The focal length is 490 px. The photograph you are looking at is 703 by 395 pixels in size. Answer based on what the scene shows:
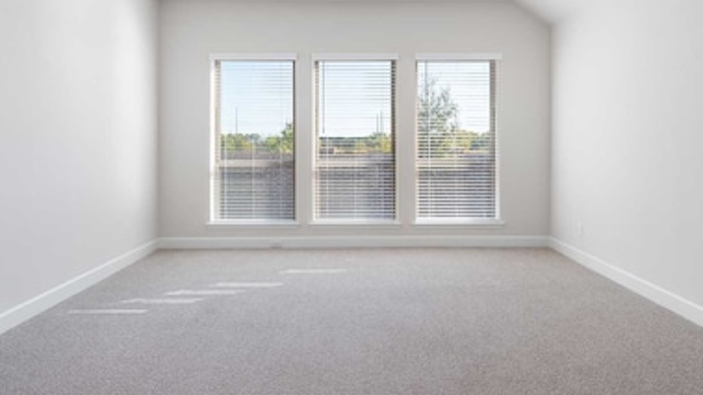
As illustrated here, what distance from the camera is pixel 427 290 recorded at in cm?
380

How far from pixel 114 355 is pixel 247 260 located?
2097mm

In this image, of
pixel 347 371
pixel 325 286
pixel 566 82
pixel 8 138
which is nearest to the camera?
pixel 347 371

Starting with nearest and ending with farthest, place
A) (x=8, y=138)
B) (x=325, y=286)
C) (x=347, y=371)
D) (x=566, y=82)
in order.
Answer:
(x=347, y=371), (x=8, y=138), (x=325, y=286), (x=566, y=82)

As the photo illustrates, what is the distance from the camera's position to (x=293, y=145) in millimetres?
5268

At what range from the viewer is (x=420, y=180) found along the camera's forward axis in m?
5.31

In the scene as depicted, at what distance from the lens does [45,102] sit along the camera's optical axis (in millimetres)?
3257

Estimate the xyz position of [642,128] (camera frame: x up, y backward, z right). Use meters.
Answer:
(0.53, -3.62, 2.21)

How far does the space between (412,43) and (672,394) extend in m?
3.88

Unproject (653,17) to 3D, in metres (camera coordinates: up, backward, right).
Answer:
(1.32, -3.40, 2.21)

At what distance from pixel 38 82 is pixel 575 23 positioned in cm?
454

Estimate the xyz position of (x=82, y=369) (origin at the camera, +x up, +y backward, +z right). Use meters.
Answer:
(-0.84, -2.51, -1.33)

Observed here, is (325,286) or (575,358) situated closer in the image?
(575,358)

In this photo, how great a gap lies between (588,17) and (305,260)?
3.46 m

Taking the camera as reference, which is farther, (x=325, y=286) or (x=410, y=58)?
(x=410, y=58)

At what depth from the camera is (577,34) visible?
4.50 meters

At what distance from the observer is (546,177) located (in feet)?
17.1

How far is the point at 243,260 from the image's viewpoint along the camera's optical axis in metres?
4.74

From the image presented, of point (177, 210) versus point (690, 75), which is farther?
point (177, 210)

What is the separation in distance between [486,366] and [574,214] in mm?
2782

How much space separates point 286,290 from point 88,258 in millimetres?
1591

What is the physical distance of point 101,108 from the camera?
3956mm

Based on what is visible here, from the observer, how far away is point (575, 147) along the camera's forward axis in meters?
4.67
